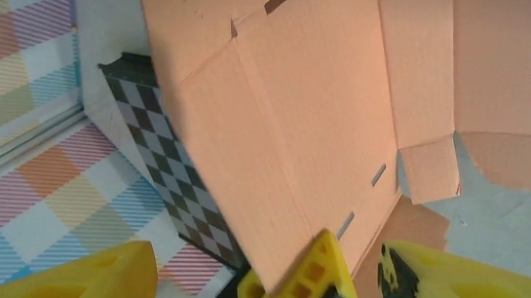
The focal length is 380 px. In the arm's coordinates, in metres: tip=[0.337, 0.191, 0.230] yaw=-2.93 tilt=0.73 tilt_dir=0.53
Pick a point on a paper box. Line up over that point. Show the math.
Paper box: pixel (327, 47)
Spot straight below the gripper: (490, 12)
Offset right in the image ≈ -0.048 m
Offset up in the image ≈ -0.001 m
Image right, in the arm's axes = (cos(yaw), sin(yaw)) = (cos(-2.93), sin(-2.93)) = (-0.978, -0.210)
Image up, in the arm's axes = (-sin(yaw), cos(yaw)) = (0.210, -0.978)
Move = offset right × image right + offset up × image up = -0.048 × (-0.978, -0.210) + (-0.001) × (0.210, -0.978) = (0.047, 0.011) m
New position = tip + move = (0.337, 0.191) + (0.047, 0.011) = (0.384, 0.202) m
Length of the move = √(0.047² + 0.011²) = 0.048 m
Lined up before the move (within 0.02 m)? 0.048 ≥ 0.02, so no
